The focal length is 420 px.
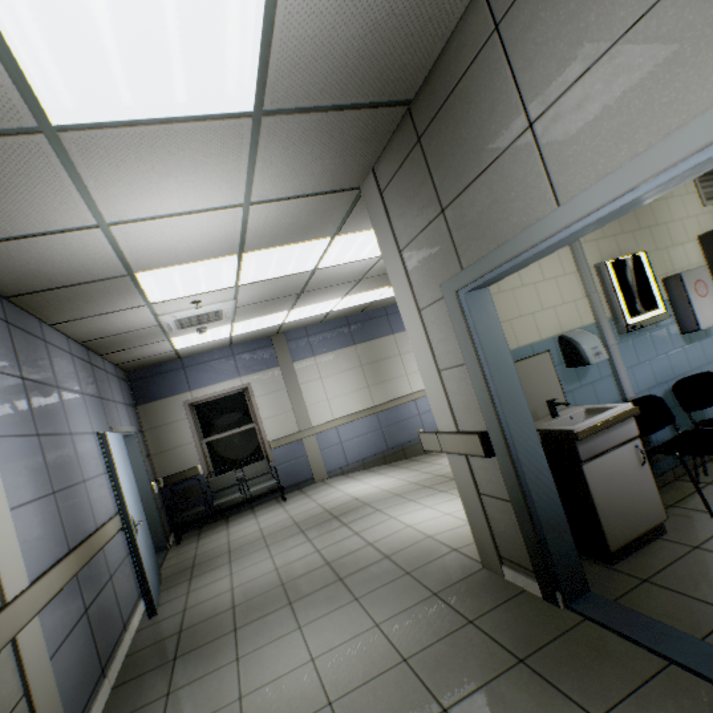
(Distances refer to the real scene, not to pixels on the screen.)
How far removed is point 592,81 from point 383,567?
3.89m

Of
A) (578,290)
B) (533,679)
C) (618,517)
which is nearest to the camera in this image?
(533,679)

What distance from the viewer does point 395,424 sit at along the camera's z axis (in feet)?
32.0

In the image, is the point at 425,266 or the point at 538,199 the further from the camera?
the point at 425,266

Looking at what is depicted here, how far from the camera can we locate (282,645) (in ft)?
10.5

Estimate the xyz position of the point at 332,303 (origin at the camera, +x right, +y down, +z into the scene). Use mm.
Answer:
(-438, -983, 7913)

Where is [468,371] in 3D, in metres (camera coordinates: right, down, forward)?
(0.76, 0.10, 2.87)

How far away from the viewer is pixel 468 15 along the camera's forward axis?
6.90 feet

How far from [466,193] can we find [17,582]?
11.4 feet

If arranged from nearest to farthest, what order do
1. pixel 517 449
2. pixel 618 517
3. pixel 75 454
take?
1. pixel 517 449
2. pixel 618 517
3. pixel 75 454

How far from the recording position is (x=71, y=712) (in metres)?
2.72

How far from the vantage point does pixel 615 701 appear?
189cm

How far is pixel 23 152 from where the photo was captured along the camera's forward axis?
2100mm

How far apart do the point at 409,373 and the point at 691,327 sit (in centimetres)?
633

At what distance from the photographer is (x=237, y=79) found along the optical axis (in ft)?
6.78

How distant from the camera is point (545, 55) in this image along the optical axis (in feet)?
5.86

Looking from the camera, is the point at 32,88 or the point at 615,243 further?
the point at 615,243

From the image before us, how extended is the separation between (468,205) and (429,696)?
8.94ft

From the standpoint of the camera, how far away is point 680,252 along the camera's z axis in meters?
4.40

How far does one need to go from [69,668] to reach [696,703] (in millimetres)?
3611

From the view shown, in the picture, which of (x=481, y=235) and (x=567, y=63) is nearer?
(x=567, y=63)

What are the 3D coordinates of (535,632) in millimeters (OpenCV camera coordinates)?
(1061, 1632, 2486)

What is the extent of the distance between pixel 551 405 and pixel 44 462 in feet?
13.5
